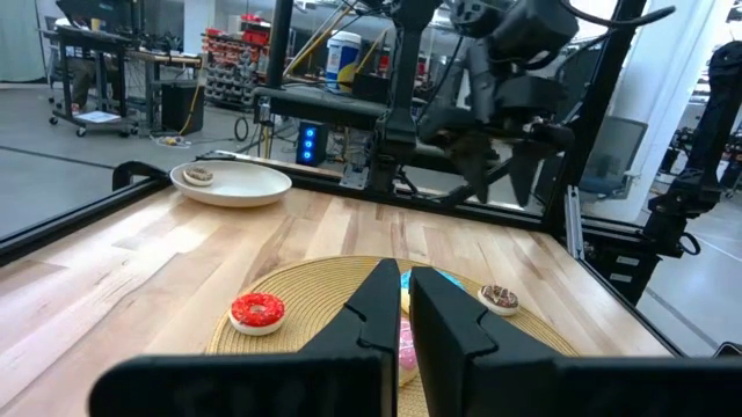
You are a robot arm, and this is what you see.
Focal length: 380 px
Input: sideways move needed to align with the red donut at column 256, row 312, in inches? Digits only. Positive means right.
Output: -4.5
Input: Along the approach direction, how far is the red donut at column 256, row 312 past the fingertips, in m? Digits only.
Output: 0.184
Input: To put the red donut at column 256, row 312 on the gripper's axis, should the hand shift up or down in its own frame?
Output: down
